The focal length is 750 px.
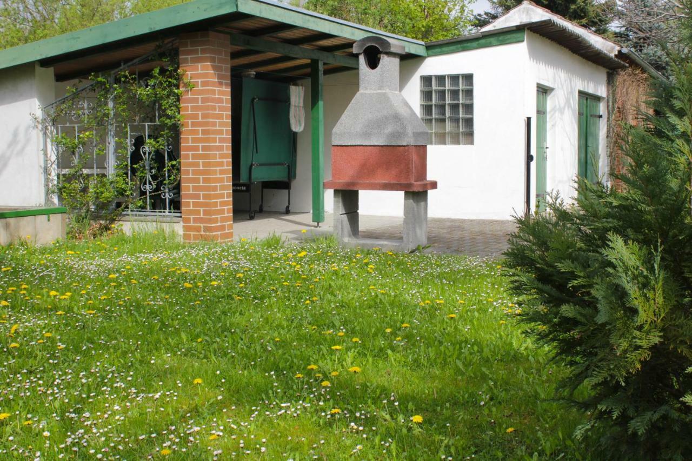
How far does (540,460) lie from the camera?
2998 millimetres

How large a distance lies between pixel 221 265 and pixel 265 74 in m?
7.01

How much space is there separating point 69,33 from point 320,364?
7078mm

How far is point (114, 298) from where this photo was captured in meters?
5.69

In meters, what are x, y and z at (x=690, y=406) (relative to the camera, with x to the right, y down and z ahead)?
(1.08, 0.55, 2.37)

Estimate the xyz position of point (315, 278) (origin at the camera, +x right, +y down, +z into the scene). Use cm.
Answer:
(-26, 40, 632)

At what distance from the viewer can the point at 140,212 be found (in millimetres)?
9812

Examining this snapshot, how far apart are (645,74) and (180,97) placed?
7.08 meters

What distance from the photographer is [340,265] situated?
22.9 ft

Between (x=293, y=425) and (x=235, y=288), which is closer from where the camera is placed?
(x=293, y=425)

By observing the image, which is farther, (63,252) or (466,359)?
(63,252)

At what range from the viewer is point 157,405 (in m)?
3.58

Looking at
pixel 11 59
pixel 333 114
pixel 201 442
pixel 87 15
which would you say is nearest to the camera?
pixel 201 442

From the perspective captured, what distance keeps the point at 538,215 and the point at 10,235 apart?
748cm

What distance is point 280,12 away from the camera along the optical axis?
8.92 m

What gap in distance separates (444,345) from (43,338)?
2.44 meters

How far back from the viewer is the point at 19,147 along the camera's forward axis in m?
10.4

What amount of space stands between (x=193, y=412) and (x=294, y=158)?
10413mm

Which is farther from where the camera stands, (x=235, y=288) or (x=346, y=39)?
(x=346, y=39)

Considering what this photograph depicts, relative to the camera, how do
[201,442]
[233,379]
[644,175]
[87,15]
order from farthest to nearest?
[87,15] > [233,379] > [201,442] > [644,175]

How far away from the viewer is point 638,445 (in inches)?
96.1

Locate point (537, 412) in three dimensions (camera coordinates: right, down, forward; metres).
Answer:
(0.88, 0.84, 3.49)

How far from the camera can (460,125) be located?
12.4 metres
